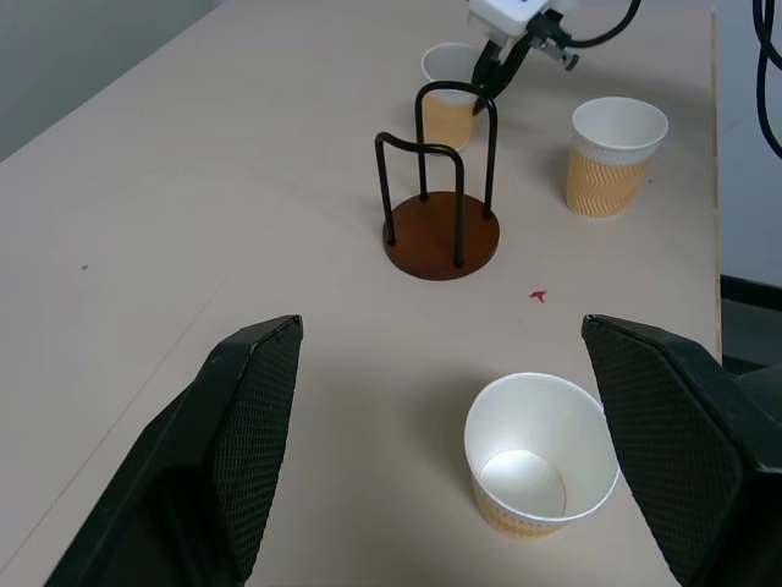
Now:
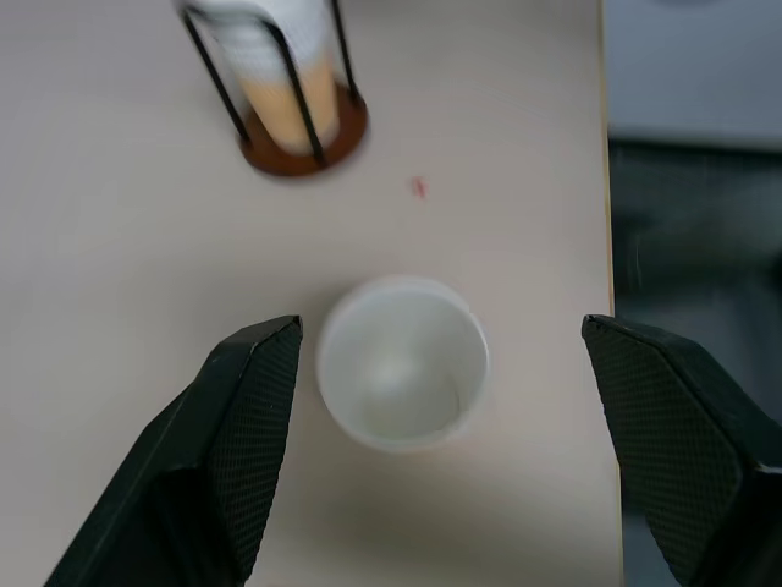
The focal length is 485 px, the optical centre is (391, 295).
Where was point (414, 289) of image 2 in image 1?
[555, 381]
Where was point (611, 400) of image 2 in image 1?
on the gripper
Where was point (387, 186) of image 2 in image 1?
[512, 294]
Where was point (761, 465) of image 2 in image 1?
on the gripper
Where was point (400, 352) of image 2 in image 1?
[522, 442]
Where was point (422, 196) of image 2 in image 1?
[543, 306]
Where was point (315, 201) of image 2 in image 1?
[447, 298]
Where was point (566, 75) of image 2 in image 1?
[679, 218]
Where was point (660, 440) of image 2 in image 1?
on the gripper
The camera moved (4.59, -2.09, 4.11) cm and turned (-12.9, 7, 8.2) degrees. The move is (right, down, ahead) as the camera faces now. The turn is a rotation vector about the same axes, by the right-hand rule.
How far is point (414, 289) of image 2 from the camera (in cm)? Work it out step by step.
In image 1: (555, 381)
Lens distortion: small
With the camera's turn undone = (555, 381) rotated by (12.9, -7, -8.2) degrees = (492, 251)
Disparity in x = 492 - 414 = 78 px
Pixels from centre = 492 - 391 = 101 px
Depth = (focal length · move right - pixels from centre · move ahead) / disparity = (485 · 4.59 - 101 · 4.11) / 78 = (2226.15 - 415.11) / 78 = 1811.04 / 78 = 23.2 cm
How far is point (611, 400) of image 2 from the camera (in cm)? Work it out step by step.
In image 1: it moves with the camera, so can't triangulate
Estimated depth ≈ 9.3 cm
